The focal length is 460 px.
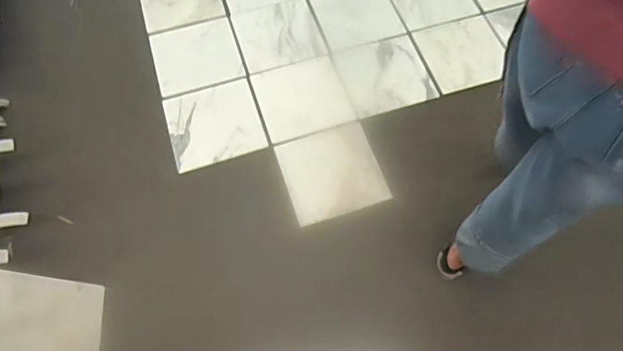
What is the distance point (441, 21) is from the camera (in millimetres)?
1686

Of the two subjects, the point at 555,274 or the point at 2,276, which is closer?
the point at 2,276

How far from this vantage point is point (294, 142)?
1.469 metres

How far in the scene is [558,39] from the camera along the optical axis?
59.4cm

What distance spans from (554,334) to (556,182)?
3.343 ft

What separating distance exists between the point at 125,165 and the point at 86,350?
55.9cm

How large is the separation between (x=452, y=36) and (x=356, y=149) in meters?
0.658

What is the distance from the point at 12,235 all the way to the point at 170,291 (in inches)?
18.92

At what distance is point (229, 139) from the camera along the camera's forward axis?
1502 mm

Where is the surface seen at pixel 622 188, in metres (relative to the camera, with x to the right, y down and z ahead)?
(0.491, 0.021, 0.687)

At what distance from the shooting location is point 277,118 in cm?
152.6

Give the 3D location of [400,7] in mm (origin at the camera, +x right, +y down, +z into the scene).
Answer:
(339, -632, 1720)

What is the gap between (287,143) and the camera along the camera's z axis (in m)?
1.467

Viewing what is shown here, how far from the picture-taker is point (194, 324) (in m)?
1.430

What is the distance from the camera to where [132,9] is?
1.705m

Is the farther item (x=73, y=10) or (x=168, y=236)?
(x=73, y=10)

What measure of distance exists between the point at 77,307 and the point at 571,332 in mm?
1546

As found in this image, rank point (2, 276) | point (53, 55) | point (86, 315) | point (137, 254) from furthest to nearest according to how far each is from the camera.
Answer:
point (53, 55), point (137, 254), point (86, 315), point (2, 276)

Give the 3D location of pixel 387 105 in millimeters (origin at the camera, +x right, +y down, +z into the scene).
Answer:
(259, -235, 1530)

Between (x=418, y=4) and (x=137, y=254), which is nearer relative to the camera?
(x=137, y=254)

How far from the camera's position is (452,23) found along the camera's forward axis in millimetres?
1680

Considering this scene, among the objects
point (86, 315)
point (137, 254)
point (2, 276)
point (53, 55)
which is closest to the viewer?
point (2, 276)

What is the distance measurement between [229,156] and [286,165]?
189 millimetres
